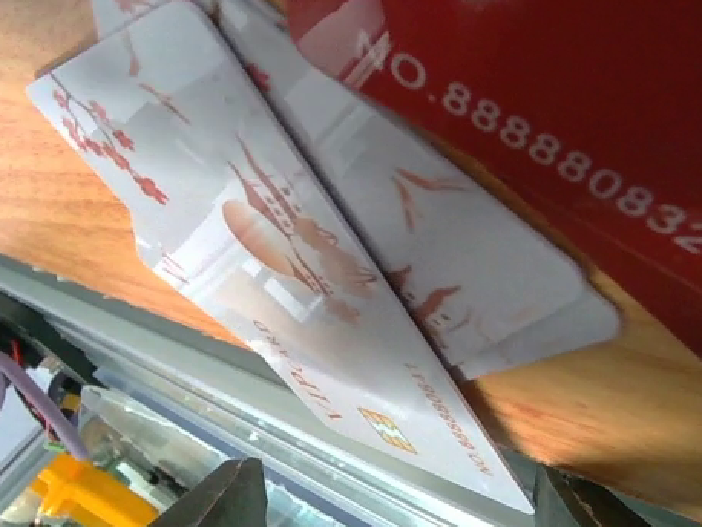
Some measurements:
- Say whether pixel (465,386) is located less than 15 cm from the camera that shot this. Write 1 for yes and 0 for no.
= 1
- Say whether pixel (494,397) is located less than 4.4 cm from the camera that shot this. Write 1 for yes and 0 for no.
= 0
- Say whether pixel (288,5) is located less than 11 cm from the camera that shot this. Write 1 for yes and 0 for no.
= 1
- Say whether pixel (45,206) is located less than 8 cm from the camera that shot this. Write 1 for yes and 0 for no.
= 0
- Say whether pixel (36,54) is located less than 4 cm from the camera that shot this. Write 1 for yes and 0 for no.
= 0
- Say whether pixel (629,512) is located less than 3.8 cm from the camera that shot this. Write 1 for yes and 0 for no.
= 0
